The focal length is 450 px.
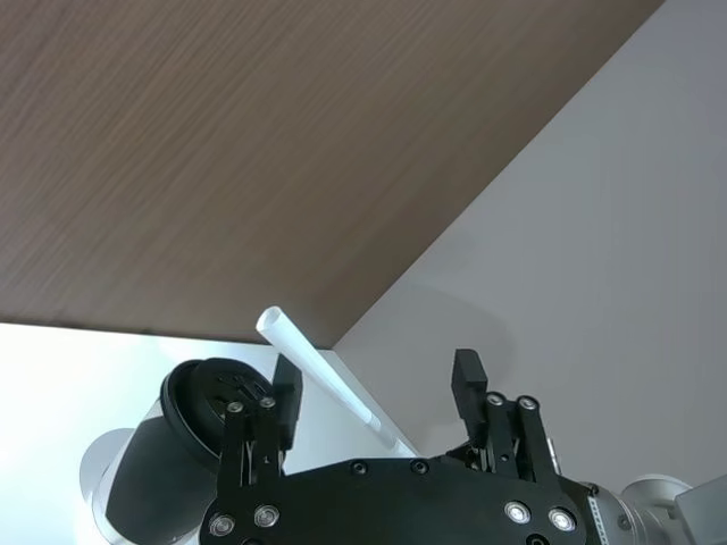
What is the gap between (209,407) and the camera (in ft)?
0.820

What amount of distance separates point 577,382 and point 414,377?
10.69 inches

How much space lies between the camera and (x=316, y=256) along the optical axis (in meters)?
0.582

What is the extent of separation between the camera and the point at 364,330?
2.843 feet

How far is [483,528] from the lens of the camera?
0.380ft

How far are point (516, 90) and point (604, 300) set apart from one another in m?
0.349

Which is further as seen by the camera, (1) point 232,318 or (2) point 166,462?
(1) point 232,318

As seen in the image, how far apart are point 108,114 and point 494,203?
0.652 metres

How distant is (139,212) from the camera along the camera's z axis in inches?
13.48

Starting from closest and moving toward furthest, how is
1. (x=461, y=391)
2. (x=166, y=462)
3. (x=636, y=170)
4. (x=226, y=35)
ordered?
(x=461, y=391) < (x=166, y=462) < (x=226, y=35) < (x=636, y=170)

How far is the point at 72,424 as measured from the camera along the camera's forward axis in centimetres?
30.9

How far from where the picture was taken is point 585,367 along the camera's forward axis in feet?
2.287

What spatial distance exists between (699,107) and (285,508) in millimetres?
816

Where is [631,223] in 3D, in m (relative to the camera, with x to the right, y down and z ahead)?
(0.418, -0.081, 0.691)

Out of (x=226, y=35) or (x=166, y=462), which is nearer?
(x=166, y=462)

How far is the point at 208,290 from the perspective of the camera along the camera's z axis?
478 mm

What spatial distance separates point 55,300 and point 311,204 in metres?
0.253

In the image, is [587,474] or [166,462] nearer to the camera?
[166,462]

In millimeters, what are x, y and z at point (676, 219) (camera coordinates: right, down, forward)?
(469, -82, 661)

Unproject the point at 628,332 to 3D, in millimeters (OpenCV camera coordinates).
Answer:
(405, 87, 675)

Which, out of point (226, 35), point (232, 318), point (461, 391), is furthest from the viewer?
point (232, 318)

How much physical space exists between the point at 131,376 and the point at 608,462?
0.665m

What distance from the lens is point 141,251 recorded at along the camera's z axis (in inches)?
14.68
